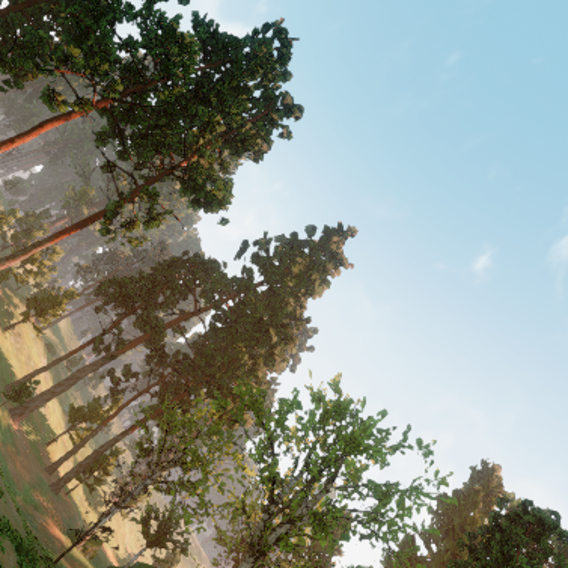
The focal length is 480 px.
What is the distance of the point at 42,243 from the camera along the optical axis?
38.2 m

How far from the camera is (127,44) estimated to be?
3501cm

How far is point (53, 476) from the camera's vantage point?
164ft

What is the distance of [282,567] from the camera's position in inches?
2547

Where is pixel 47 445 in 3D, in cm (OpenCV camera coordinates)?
(-2516, 1647, 5395)

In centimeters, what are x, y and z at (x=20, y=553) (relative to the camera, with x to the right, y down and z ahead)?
(-1245, 1235, 2475)

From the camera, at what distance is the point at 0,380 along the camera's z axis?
48077 millimetres

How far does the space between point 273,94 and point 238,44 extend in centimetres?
881

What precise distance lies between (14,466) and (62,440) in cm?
2205

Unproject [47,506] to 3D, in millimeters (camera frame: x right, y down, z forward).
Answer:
(-18655, 16991, 40767)

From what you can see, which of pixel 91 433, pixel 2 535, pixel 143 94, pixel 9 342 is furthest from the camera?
pixel 9 342

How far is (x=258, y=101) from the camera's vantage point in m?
45.6

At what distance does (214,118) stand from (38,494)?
33091mm

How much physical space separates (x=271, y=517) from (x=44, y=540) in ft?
50.4

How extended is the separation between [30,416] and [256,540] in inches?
1182

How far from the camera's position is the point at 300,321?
56259 mm

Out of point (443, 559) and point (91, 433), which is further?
point (443, 559)

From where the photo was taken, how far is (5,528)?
24986 mm

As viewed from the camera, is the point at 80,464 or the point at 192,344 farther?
the point at 192,344

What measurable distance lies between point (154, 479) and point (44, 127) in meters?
29.7

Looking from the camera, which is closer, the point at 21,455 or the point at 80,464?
the point at 21,455

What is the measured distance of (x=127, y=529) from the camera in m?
81.3

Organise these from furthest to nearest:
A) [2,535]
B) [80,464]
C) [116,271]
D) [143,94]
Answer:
[116,271]
[80,464]
[143,94]
[2,535]
